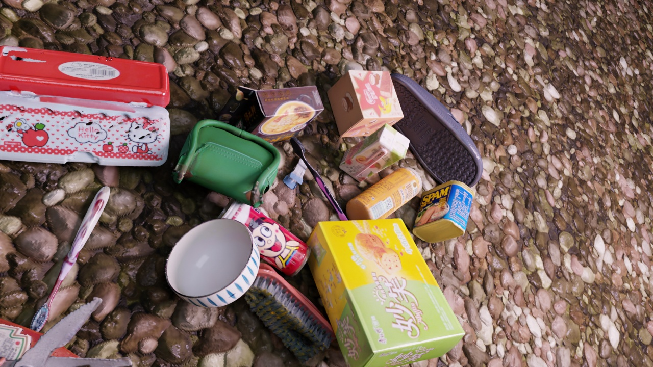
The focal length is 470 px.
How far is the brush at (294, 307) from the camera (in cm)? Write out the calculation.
Edges: (256, 276), (328, 348)
Physical size across the line of sight ~ 14.0 cm
Apparent size = sqrt((328 - 256)**2 + (348 - 276)**2) = 102 px
Depth = focal length * physical size / apparent size = 470 * 14.0 / 102 = 64.5 cm
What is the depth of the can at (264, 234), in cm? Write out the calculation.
Edges: (225, 208), (303, 266)
Physical size across the line of sight ~ 13.8 cm
Apparent size = sqrt((303 - 225)**2 + (266 - 208)**2) = 97 px
Depth = focal length * physical size / apparent size = 470 * 13.8 / 97 = 66.9 cm
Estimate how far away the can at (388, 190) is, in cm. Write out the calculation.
Edges: (350, 219), (419, 174)
Physical size across the line of sight ~ 14.1 cm
Apparent size = sqrt((419 - 350)**2 + (219 - 174)**2) = 82 px
Depth = focal length * physical size / apparent size = 470 * 14.1 / 82 = 80.8 cm
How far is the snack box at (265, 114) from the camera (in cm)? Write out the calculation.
Edges: (219, 114), (321, 113)
Physical size across the line of sight ~ 15.2 cm
Apparent size = sqrt((321 - 219)**2 + (114 - 113)**2) = 102 px
Depth = focal length * physical size / apparent size = 470 * 15.2 / 102 = 70.0 cm
